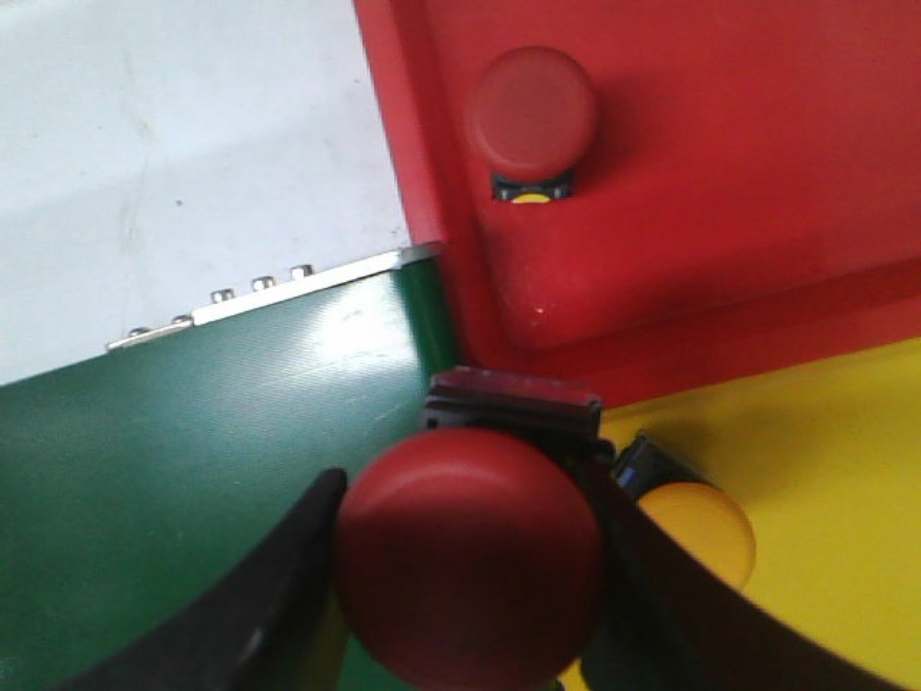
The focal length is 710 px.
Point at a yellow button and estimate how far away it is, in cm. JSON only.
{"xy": [698, 514], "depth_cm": 20.9}
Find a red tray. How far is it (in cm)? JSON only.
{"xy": [737, 236], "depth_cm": 27.2}
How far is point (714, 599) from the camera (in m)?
0.08
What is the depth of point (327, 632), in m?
0.09
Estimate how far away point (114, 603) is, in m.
0.24
